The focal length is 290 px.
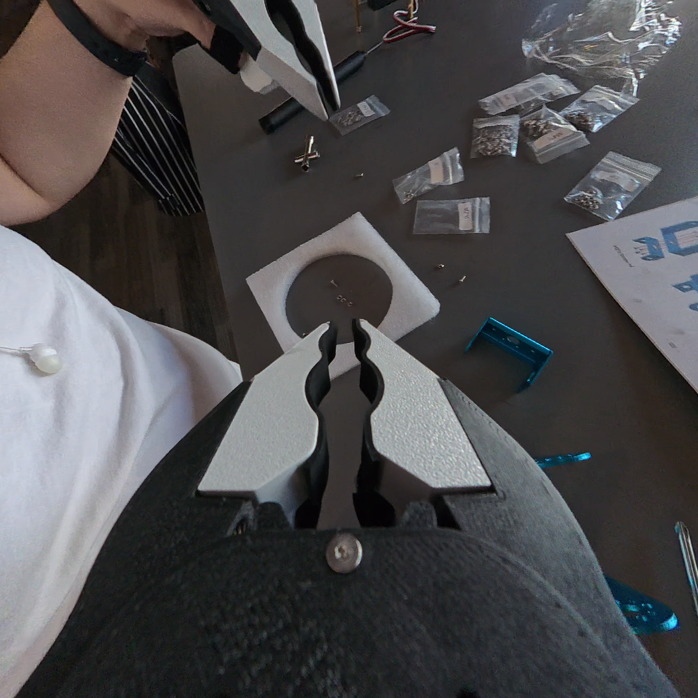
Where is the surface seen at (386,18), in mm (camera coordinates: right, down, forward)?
(51, -448, 398)

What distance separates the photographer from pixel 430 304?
213mm

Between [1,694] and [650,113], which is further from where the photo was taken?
[650,113]

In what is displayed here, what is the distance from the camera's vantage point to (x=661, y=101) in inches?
10.42

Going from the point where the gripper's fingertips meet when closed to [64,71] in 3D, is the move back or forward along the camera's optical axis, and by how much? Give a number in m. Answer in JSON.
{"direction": "forward", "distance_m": 0.102}

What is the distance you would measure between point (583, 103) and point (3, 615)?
543 mm

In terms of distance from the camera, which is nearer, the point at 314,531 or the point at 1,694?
the point at 314,531

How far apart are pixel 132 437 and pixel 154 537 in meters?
0.190

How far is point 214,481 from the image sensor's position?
0.066 metres

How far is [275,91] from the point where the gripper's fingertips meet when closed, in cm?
40.4

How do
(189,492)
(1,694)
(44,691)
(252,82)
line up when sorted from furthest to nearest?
(252,82) → (1,694) → (189,492) → (44,691)

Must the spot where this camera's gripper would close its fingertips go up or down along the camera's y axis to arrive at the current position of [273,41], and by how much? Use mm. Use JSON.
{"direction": "up", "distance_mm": 209}

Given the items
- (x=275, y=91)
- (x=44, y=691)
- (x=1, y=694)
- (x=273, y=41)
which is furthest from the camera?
(x=275, y=91)

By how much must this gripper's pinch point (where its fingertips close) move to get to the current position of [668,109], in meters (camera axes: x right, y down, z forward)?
(0.285, -0.199, 0.107)

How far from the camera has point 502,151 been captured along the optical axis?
0.890 feet

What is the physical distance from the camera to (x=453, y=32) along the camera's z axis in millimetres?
361

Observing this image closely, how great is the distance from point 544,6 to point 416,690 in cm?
59.2

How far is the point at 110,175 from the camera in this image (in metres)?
2.324

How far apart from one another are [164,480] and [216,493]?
1.3 cm

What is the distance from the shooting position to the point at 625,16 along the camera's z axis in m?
0.299

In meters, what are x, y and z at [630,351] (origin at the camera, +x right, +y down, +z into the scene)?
(0.184, 0.002, 0.191)

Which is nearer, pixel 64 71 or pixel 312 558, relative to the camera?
pixel 312 558

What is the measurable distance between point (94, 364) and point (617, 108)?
0.490m

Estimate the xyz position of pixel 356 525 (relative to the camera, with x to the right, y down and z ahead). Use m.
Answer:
(0.004, 0.108, 0.180)

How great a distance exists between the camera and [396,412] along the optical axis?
8.3 centimetres

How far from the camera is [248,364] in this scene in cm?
23.5

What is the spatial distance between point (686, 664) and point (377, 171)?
0.382m
